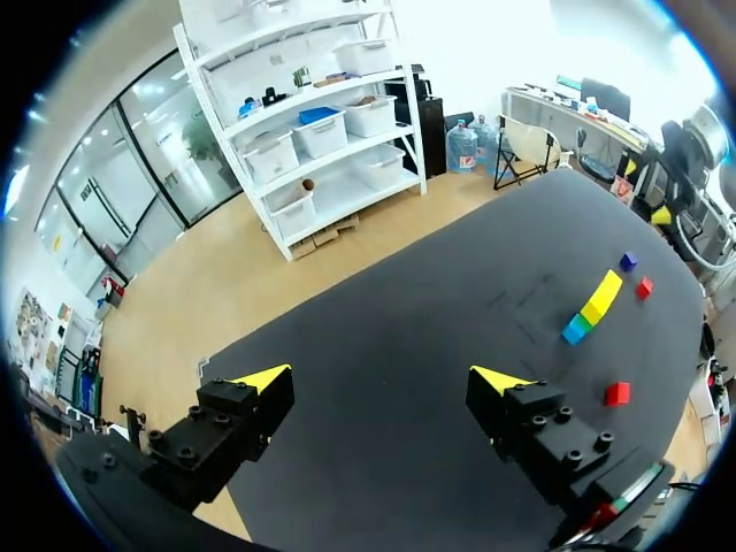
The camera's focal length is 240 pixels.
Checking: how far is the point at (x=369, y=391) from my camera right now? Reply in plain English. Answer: Depth: 30.6 cm.
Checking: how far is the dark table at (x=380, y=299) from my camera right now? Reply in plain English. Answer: Depth: 39.5 cm.
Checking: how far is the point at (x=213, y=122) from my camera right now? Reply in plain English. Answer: Depth: 76.9 cm.
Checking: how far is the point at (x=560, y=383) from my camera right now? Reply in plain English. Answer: Depth: 24.9 cm.
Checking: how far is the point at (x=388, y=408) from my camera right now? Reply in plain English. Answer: Depth: 28.7 cm.
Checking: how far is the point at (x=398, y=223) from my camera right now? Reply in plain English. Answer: Depth: 162.1 cm.
